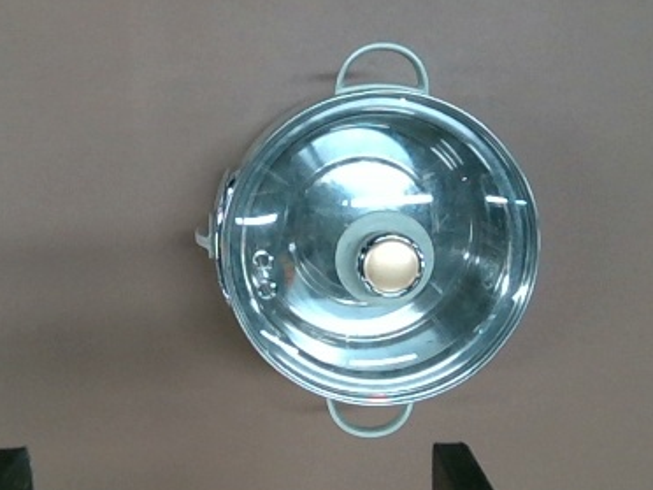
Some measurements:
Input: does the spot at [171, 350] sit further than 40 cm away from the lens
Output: yes
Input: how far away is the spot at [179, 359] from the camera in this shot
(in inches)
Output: about 25.6 in
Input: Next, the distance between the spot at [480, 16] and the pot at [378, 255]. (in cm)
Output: about 28.5 cm
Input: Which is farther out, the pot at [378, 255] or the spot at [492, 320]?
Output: the spot at [492, 320]
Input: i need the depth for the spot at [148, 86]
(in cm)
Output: about 60.7 cm
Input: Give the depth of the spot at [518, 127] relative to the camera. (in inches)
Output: about 25.1 in
